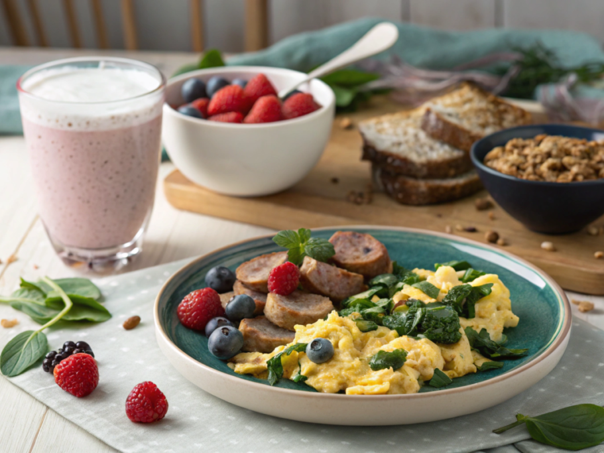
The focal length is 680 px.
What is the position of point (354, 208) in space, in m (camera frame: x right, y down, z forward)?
(0.24, -0.08, 3.09)

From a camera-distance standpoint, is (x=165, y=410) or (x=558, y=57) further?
(x=558, y=57)

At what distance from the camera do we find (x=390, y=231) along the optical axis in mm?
2589

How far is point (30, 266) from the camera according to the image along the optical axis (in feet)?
9.14

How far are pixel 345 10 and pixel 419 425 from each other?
4.49m

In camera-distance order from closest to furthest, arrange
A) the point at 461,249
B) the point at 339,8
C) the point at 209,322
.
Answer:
1. the point at 209,322
2. the point at 461,249
3. the point at 339,8

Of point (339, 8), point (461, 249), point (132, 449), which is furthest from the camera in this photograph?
point (339, 8)

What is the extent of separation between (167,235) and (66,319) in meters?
0.83

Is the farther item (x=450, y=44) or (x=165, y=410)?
(x=450, y=44)

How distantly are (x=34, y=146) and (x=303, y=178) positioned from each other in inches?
50.6

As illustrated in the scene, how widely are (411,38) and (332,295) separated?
283 cm

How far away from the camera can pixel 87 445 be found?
1780 millimetres

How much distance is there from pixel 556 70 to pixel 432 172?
1.63 m

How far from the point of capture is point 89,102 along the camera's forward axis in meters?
2.41

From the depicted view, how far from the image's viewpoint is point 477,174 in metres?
3.02

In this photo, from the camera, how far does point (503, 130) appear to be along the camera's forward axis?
293 centimetres

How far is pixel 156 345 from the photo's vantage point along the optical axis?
2.18 metres

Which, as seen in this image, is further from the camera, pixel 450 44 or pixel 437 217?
pixel 450 44

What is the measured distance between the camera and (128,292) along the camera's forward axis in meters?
2.50

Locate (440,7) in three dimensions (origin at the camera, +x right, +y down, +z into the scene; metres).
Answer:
(1.12, -1.77, 5.48)

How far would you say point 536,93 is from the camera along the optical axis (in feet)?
13.2

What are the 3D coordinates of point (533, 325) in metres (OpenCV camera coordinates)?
(0.71, 0.31, 2.08)

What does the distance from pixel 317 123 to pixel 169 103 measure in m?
0.77
